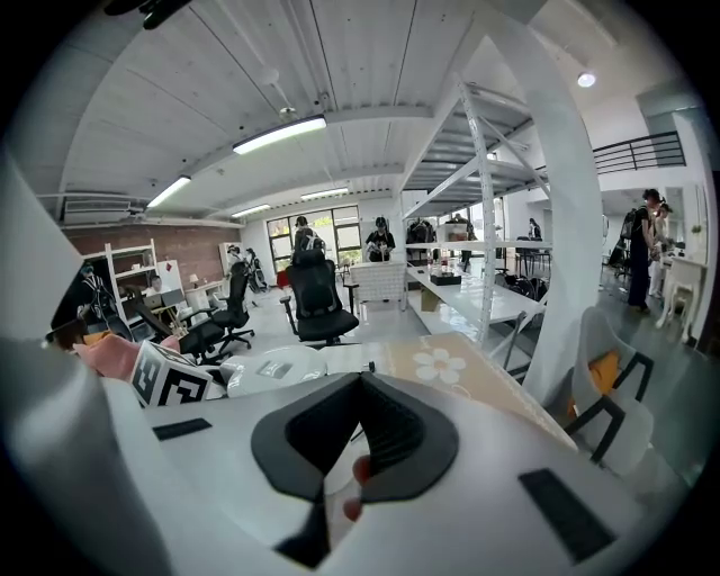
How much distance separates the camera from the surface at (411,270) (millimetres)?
2317 mm.

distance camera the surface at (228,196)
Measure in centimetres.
330.3 cm.

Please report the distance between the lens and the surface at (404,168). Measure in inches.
132.0 in.

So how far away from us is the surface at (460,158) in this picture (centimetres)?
127.0 cm.

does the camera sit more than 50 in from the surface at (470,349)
Nope.

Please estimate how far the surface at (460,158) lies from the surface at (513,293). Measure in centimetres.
133.8 cm.

